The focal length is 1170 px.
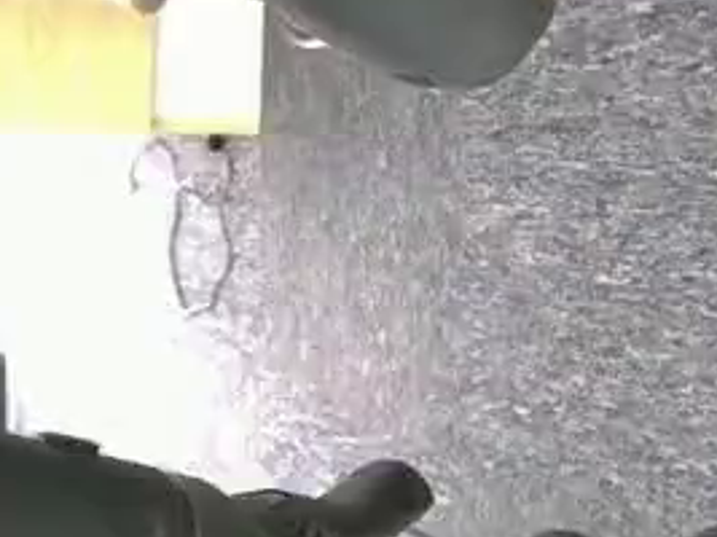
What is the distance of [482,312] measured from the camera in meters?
1.24

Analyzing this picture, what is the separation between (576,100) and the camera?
42.62 inches

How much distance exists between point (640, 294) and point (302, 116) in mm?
790

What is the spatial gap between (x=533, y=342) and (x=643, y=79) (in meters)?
0.30

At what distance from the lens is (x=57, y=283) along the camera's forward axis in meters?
2.54

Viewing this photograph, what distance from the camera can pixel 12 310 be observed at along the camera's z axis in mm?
2558

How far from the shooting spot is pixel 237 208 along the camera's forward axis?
6.320 ft

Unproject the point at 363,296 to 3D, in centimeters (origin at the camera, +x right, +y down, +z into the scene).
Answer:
(1.3, 3.5, 150.5)

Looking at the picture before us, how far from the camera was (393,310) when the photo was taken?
1431mm

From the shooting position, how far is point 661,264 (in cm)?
96.9

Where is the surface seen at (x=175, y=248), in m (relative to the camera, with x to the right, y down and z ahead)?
(-0.323, -0.039, 2.220)

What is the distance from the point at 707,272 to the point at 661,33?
213 mm

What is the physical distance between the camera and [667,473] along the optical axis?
3.170ft

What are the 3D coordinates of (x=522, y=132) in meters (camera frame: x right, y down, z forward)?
(0.168, -0.138, 1.165)

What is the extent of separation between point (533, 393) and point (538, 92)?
0.983 feet

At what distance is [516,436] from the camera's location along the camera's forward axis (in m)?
1.18
